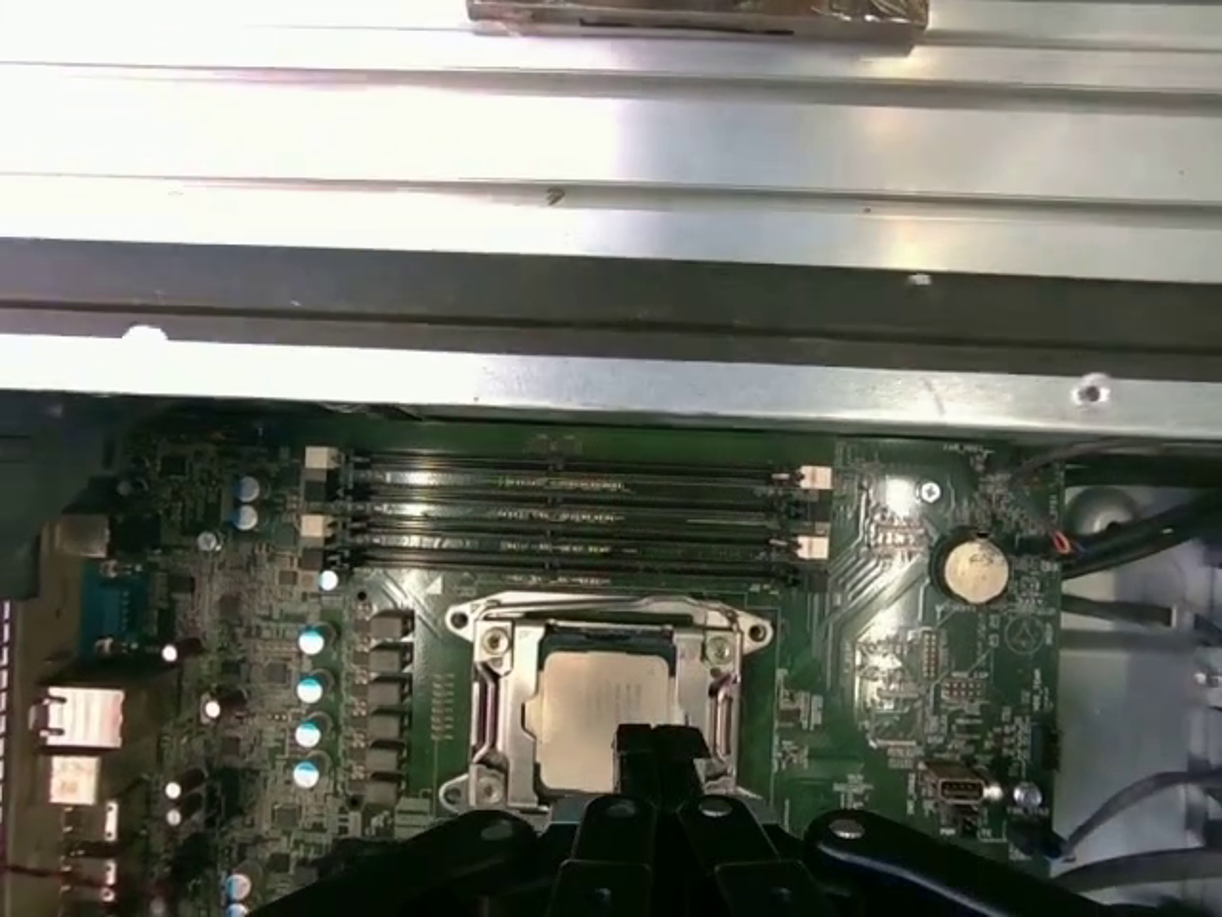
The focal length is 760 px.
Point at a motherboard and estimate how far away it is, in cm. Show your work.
Location: (375, 625)
Edge pixels: (69, 661), (1055, 674)
Apparent size = sqrt((1055 - 69)^2 + (674 - 661)^2) = 986 px
Real size ≈ 31.0 cm
Distance = focal length * real size / apparent size = 760 * 31.0 / 986 = 23.9 cm
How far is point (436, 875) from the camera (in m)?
0.099
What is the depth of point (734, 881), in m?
0.091
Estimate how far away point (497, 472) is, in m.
0.243
